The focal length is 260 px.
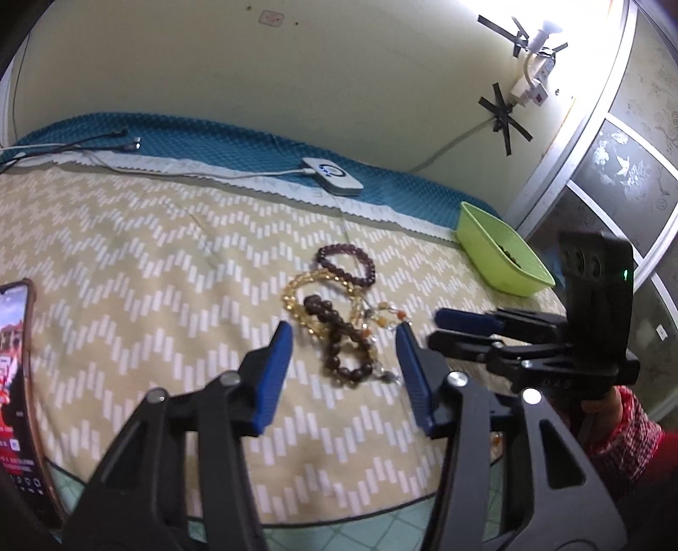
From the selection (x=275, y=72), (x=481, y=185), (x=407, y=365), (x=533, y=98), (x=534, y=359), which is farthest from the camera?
(x=481, y=185)

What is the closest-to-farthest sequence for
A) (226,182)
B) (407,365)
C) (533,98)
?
1. (407,365)
2. (226,182)
3. (533,98)

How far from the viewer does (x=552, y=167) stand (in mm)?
516

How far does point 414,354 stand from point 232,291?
0.419ft

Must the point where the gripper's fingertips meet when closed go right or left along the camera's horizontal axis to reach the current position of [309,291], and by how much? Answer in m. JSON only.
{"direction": "left", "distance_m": 0.024}

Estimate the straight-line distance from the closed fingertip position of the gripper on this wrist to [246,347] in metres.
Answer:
0.059

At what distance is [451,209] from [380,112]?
25.4 cm

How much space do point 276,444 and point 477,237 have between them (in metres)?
0.349

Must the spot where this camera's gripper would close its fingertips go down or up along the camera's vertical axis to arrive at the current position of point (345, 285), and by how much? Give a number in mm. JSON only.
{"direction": "up", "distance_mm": 21}

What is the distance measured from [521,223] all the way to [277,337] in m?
0.816

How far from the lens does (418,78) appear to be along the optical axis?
13.73 inches

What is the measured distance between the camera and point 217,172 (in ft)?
0.866

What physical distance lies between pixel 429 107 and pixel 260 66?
0.989 ft

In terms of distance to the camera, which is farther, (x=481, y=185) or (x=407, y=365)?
(x=481, y=185)

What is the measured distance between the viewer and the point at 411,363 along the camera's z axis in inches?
3.38

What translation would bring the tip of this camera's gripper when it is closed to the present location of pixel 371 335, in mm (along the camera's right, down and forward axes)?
(22, 15, 57)

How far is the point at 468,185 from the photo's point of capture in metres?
0.558

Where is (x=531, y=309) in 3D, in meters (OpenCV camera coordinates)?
(0.304, 0.065, 0.336)

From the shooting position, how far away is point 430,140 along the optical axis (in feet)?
1.478

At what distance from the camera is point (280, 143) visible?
38.0 cm

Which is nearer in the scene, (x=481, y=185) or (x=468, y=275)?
(x=468, y=275)

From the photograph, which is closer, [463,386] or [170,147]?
[463,386]

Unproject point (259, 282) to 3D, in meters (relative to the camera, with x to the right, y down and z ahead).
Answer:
(-0.059, 0.010, 0.181)

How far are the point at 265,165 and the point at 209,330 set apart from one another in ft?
0.835

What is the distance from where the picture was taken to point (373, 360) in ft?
0.541

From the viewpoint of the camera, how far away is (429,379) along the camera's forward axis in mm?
74

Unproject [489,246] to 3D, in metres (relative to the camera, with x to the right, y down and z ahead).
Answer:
(0.197, -0.029, 0.309)
